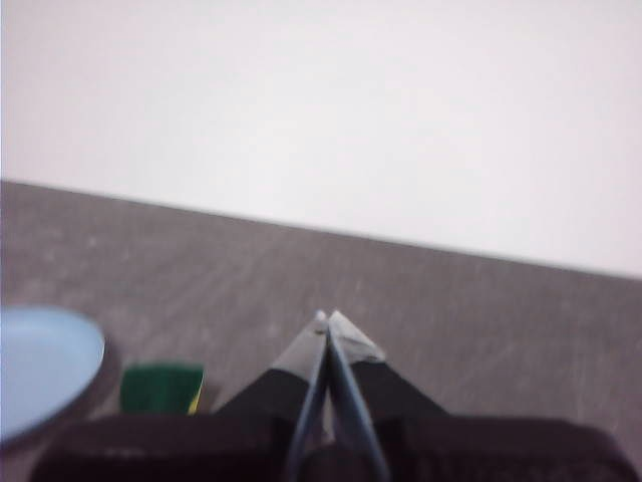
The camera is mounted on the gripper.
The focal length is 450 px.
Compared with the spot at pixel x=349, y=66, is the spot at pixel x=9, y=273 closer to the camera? yes
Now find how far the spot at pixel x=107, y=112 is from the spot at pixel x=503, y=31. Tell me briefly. ~27.2 inches
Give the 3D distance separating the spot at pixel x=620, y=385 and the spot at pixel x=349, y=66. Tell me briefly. 22.3 inches or so.
